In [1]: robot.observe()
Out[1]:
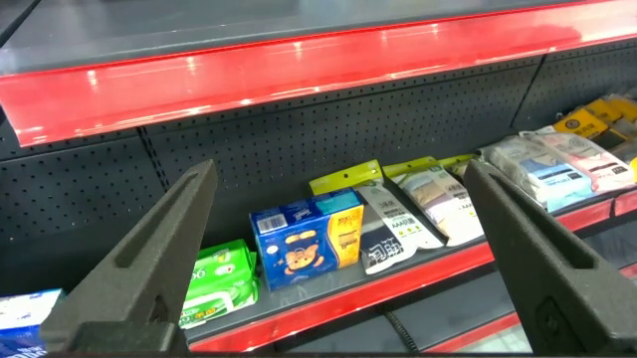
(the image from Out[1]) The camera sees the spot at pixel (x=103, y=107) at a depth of 203mm.
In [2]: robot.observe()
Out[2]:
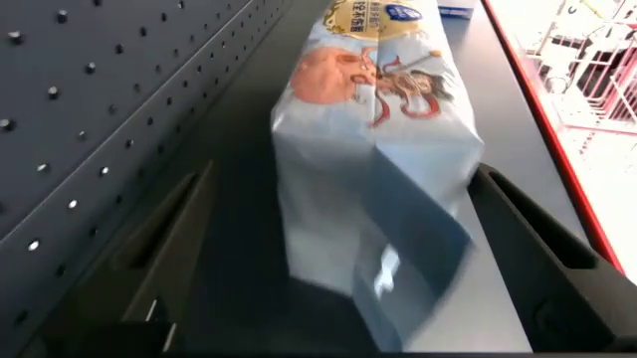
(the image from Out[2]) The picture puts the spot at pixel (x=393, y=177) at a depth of 97mm.
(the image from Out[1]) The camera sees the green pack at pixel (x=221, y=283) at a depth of 443mm.
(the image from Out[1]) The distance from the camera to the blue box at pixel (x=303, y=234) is 464mm.
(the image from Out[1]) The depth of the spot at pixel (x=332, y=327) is 843mm.
